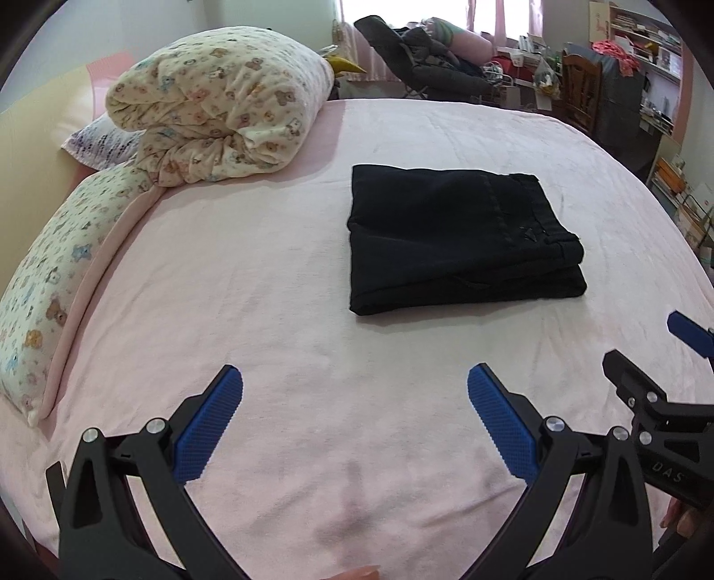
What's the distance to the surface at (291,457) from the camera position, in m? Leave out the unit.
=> 0.194
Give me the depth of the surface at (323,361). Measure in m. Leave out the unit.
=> 0.253
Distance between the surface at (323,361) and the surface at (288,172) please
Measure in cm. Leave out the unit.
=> 39.9
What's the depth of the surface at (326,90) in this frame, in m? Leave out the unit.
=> 0.690
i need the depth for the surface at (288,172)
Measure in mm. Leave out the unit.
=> 495
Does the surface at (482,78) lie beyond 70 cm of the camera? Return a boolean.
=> true
